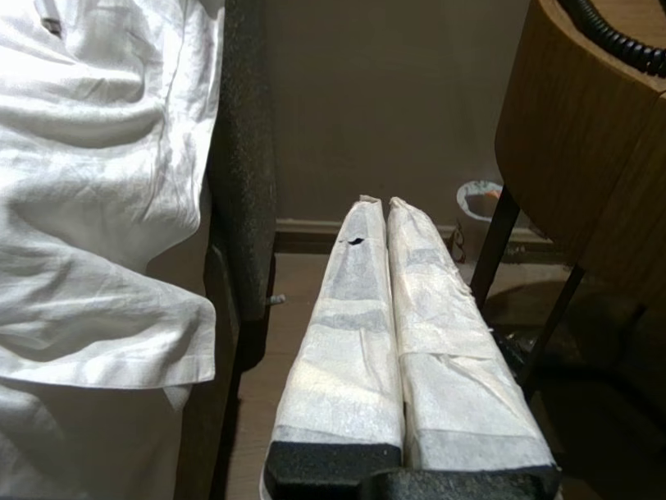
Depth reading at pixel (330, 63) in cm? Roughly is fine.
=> 76 centimeters
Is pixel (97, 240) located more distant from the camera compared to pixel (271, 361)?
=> no
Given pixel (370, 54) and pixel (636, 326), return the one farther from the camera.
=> pixel (636, 326)
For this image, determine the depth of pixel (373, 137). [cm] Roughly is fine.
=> 86 centimeters
